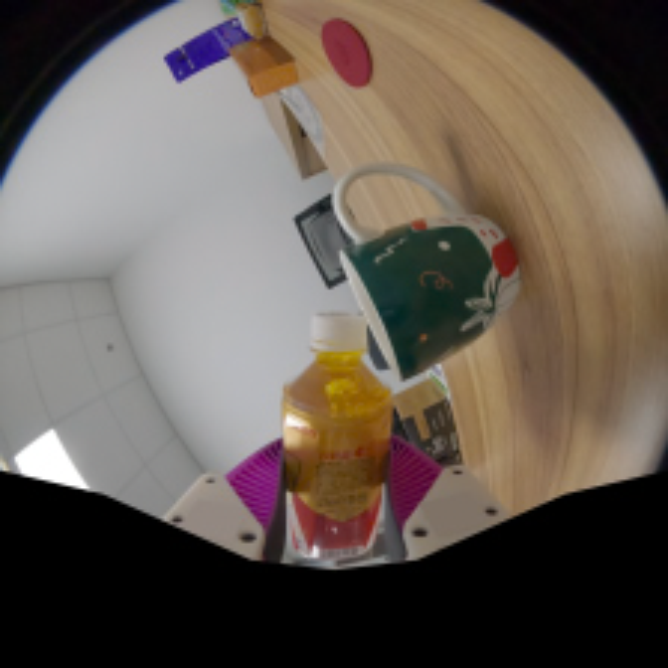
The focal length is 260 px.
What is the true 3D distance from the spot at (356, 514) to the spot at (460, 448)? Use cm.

About 46.9 centimeters

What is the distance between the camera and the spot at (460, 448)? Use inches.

About 18.6 inches

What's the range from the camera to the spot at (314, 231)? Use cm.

About 121.4 centimeters

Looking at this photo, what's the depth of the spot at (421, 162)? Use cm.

About 16.9 centimeters

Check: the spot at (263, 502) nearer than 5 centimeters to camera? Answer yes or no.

No

